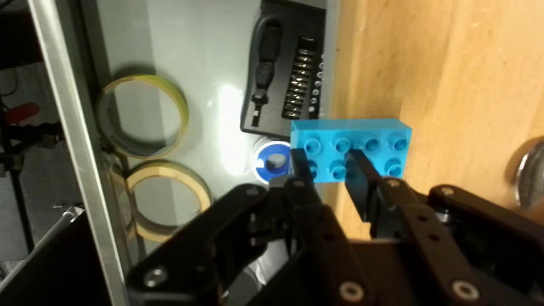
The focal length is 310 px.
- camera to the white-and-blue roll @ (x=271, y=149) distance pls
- 337 mm.
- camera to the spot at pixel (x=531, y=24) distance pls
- 170 mm.
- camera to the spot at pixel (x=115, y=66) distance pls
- 305 mm.
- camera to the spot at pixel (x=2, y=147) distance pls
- 389 mm.
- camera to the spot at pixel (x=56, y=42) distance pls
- 226 mm.
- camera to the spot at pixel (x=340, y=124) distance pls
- 170 mm.
